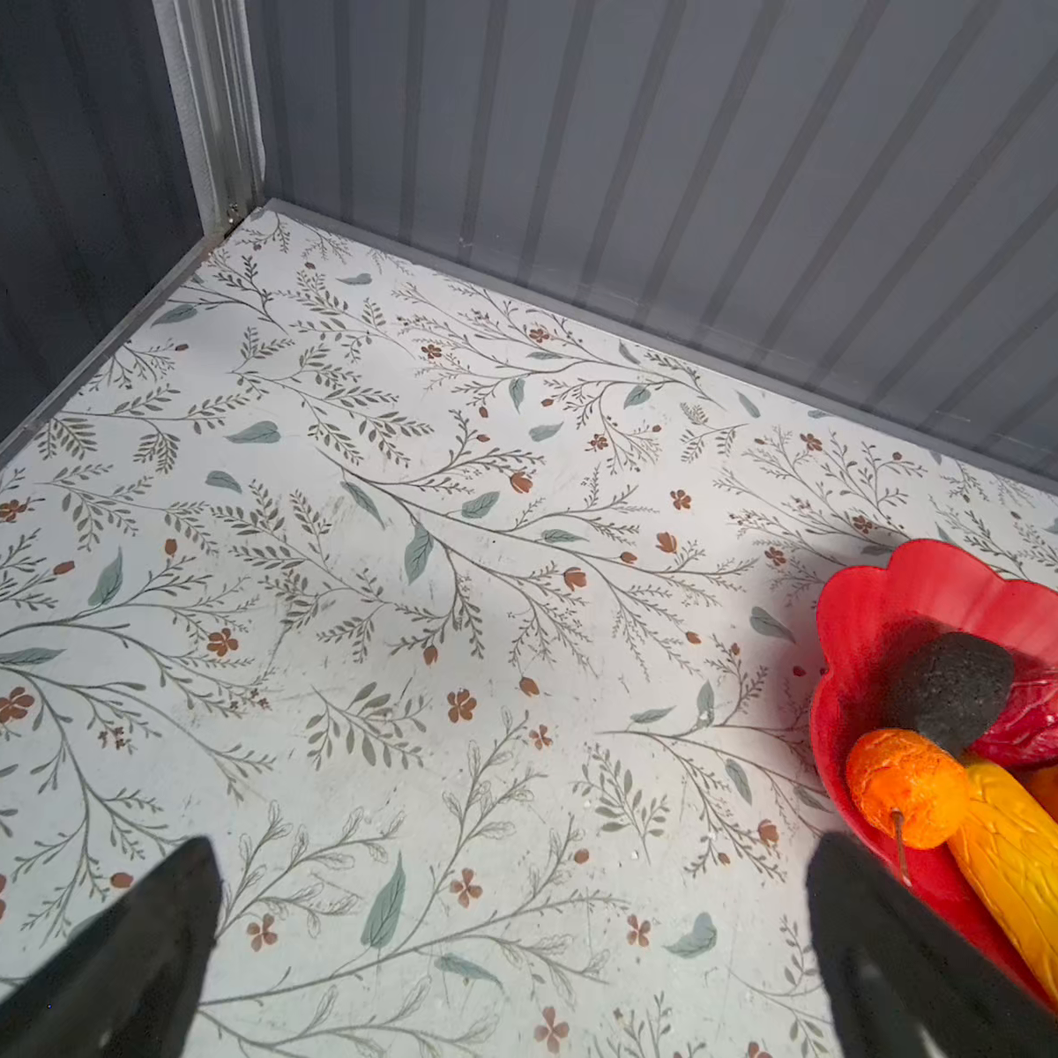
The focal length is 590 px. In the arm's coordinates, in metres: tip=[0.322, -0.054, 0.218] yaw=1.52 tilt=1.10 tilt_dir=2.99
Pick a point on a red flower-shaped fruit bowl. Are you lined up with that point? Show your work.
Red flower-shaped fruit bowl: at (882, 596)
Spot straight below the gripper: (414, 947)
Offset right in the image: about 0.270 m
Offset up in the image: about 0.164 m
Image right, in the arm's axes = (cos(yaw), sin(yaw)) = (cos(1.52), sin(1.52)) = (0.051, 0.999)
Image up, in the arm's axes = (-sin(yaw), cos(yaw)) = (-0.999, 0.051)
Move = offset right * image right + offset up * image up = 0.270 * (0.051, 0.999) + 0.164 * (-0.999, 0.051) = (-0.150, 0.278) m
Target = tip + move = (0.322, -0.054) + (-0.150, 0.278) = (0.172, 0.224) m
Length of the move = sqrt((-0.150)^2 + 0.278^2) = 0.316 m
Lined up (within 0.02 m)? 0.316 >= 0.02, so no
